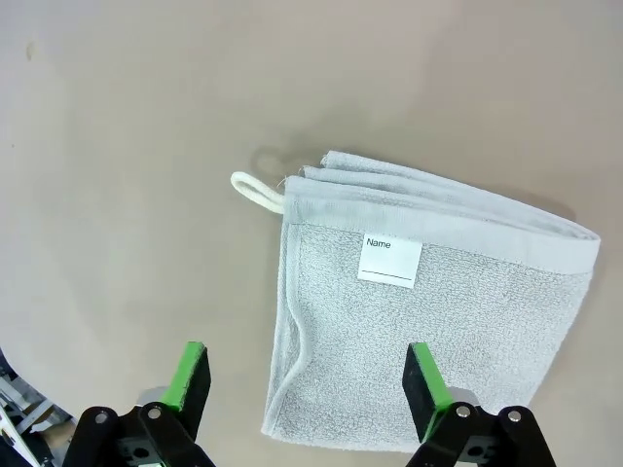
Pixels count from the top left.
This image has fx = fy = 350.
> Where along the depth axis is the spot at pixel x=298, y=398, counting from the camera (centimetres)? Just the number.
23.6
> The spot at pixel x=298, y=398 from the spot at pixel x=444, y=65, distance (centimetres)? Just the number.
23.2
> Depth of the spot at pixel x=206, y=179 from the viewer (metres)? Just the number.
0.218
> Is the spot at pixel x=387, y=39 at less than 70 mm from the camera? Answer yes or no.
No
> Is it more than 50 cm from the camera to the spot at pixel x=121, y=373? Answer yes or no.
No
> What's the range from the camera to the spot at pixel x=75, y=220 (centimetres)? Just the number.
26.8
